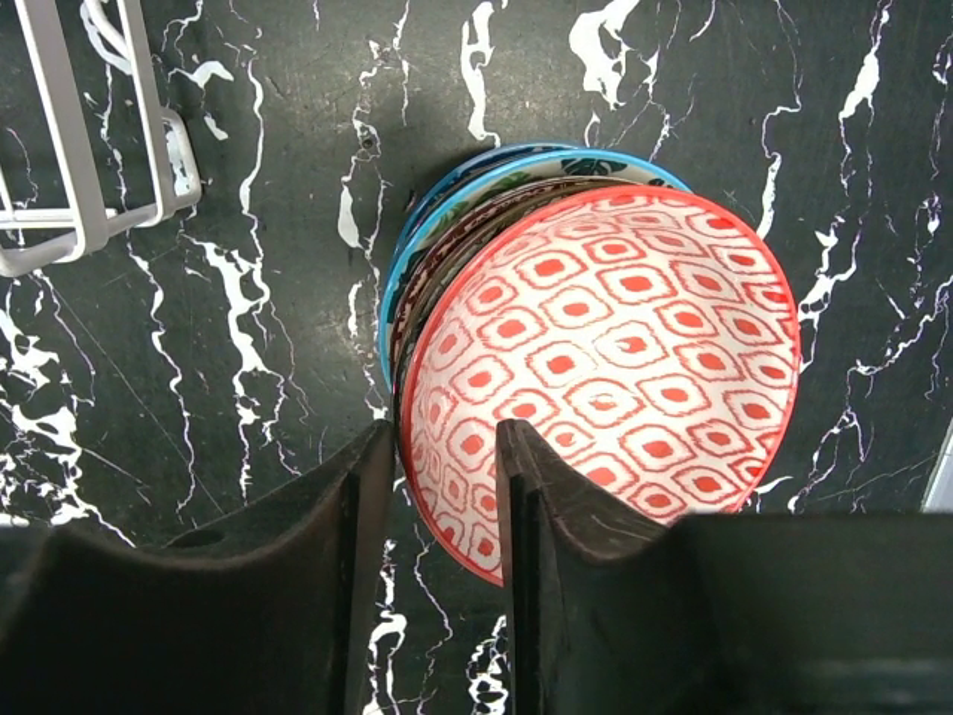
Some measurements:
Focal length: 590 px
- range to the bowl located at x=623, y=321: 19.5 centimeters
- hand lateral shift for the bowl located at x=623, y=321: 5.8 centimeters to the right
